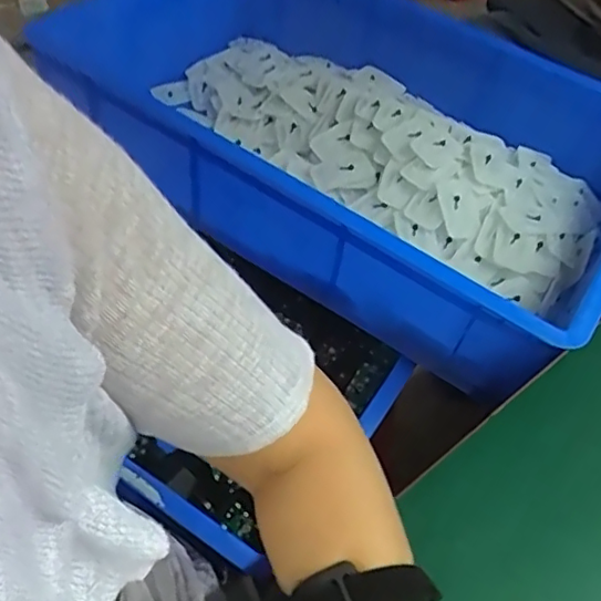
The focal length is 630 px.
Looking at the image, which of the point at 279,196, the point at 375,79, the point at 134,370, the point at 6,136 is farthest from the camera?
the point at 375,79

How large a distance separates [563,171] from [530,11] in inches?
10.04

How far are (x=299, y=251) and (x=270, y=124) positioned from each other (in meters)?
0.200

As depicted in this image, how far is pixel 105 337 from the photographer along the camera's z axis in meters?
0.241

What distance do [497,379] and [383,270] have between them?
5.79 inches

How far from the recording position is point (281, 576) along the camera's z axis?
12.39 inches

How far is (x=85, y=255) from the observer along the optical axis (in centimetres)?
22.4

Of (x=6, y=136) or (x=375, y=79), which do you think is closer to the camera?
(x=6, y=136)

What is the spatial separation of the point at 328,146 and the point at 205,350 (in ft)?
1.656

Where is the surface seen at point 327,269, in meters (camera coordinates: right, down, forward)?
(0.027, -0.030, 0.630)

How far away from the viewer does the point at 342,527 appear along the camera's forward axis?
300 mm

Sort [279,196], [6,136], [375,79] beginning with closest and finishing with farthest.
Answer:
[6,136] < [279,196] < [375,79]

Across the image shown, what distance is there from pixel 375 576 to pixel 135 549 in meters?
0.125

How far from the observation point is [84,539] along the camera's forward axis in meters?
0.213

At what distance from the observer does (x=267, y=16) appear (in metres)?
0.863

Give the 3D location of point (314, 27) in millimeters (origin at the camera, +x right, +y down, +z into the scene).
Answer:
(19, -354, 837)

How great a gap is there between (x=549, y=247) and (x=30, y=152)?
0.572m

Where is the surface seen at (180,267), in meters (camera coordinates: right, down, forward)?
(-0.049, -0.013, 0.262)

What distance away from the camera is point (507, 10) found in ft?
3.052

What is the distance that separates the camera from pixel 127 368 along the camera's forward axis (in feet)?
0.825

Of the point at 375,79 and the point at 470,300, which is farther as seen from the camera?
the point at 375,79

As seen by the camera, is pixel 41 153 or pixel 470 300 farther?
pixel 470 300

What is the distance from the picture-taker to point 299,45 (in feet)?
2.829
